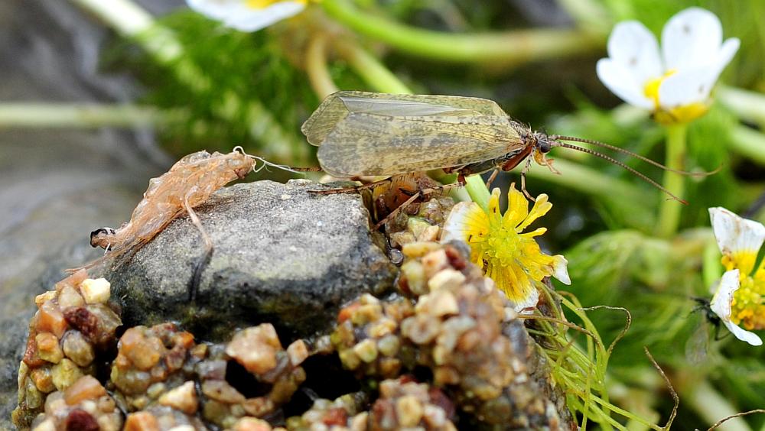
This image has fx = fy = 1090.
### How wide is the caddisfly from the gripper's point of view?
8 mm

### What is the length of the pale brown exuvia at its widest or tallest, whichever is longer?
18 mm

### How long is the caddisfly please?
35 mm

### how big is the white flower at (668, 66) lengthwise
15 mm

### Which of the two, the caddisfly or the white flower at (668, 66), is further from the camera?
The white flower

